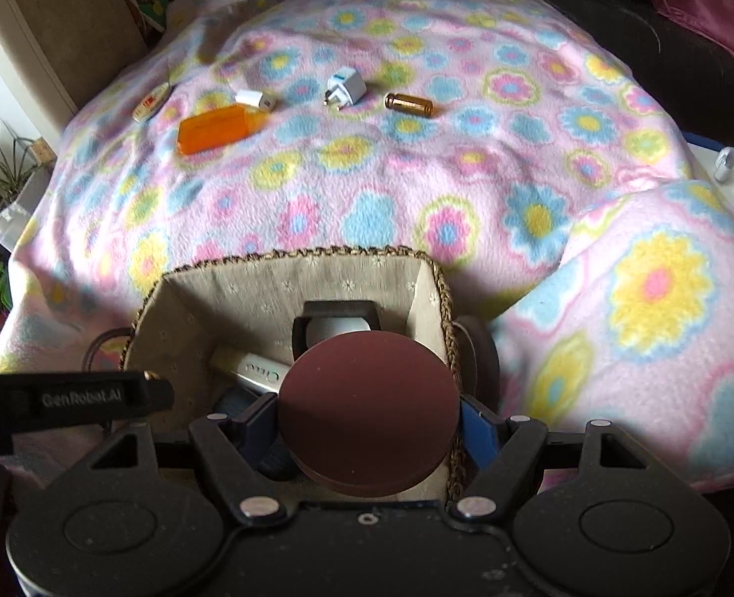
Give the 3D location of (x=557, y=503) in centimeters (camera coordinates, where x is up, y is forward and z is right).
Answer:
(-3.6, 5.2, 3.3)

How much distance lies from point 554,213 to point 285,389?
0.778ft

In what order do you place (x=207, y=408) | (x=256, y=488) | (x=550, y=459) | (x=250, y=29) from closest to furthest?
(x=256, y=488)
(x=550, y=459)
(x=207, y=408)
(x=250, y=29)

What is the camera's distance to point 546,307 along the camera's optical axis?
0.187 metres

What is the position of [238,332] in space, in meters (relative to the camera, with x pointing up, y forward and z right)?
(-0.029, 0.311, -0.113)

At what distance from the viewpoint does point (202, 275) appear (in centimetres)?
26.8

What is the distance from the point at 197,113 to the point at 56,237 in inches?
9.66

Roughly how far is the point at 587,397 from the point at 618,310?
0.039 meters

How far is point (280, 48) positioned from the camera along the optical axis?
43.3 centimetres

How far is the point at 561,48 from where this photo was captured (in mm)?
370

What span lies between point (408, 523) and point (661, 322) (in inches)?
4.65

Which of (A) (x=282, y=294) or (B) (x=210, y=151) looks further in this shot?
(B) (x=210, y=151)

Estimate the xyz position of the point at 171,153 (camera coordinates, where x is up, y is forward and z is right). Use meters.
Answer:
(0.173, 0.371, -0.231)

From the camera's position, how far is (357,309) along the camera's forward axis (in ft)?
0.877

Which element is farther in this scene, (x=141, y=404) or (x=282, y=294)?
(x=282, y=294)

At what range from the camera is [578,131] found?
29.7 centimetres

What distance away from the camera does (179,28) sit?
25.02 inches

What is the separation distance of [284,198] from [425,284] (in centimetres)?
14.3

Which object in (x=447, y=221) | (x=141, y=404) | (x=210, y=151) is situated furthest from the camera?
(x=210, y=151)

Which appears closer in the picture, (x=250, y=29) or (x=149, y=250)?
(x=149, y=250)

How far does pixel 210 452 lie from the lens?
72 mm

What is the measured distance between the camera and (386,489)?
0.107 metres

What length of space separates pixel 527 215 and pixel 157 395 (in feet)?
0.852
